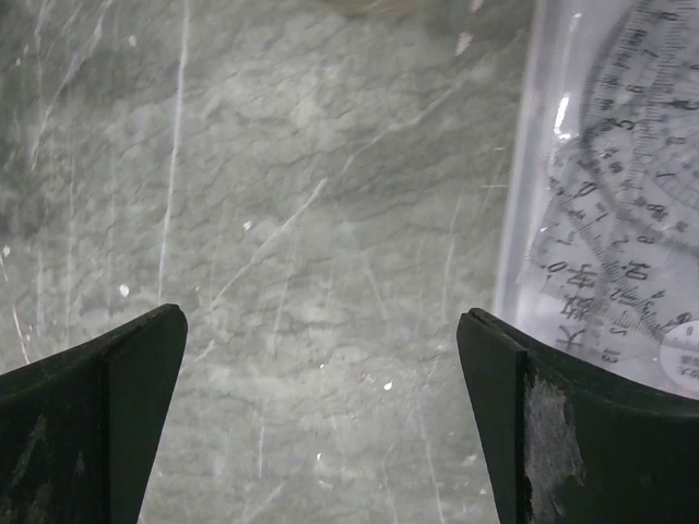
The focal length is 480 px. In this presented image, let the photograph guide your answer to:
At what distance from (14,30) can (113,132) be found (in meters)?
0.094

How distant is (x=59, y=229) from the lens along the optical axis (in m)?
0.279

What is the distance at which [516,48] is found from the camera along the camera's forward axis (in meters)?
0.157

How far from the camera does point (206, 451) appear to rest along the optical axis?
0.261 meters

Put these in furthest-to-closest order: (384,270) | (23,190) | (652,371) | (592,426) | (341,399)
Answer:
(23,190)
(341,399)
(384,270)
(652,371)
(592,426)

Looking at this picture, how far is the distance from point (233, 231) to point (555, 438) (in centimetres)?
17.2

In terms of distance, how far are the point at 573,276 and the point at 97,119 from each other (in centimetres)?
24.0

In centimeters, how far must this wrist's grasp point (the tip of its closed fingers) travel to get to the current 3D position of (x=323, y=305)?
6.0

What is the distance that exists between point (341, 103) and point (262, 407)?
0.150 metres

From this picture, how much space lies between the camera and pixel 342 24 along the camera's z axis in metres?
0.180

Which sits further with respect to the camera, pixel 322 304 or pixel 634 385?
pixel 322 304

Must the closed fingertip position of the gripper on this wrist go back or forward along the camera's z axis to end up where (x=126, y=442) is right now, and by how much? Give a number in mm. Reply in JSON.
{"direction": "back", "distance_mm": 41}

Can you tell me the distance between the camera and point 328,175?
0.641 ft

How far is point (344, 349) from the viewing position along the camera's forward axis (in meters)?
0.209

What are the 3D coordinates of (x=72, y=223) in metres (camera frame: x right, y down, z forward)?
(-0.162, -0.023, 0.272)

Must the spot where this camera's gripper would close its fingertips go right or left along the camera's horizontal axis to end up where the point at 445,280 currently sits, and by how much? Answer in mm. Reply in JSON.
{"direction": "right", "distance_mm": 46}

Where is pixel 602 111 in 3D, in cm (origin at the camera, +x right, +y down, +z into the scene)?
(7.9, -4.7, 14.8)

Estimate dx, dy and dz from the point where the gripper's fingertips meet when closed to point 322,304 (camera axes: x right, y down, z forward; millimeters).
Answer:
(-3, 1, 60)

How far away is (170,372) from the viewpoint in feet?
0.452

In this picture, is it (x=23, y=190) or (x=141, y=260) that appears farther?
(x=23, y=190)

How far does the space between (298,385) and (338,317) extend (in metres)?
0.043

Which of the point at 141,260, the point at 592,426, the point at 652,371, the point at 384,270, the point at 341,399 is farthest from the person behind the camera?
the point at 141,260

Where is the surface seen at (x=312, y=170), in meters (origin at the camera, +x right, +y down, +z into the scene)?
(-0.015, -0.038, 0.198)

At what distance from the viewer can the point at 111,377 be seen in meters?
0.102

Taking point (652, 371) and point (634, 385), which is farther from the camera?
point (652, 371)

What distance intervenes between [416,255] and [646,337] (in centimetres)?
8.1

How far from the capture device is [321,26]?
18.4 cm
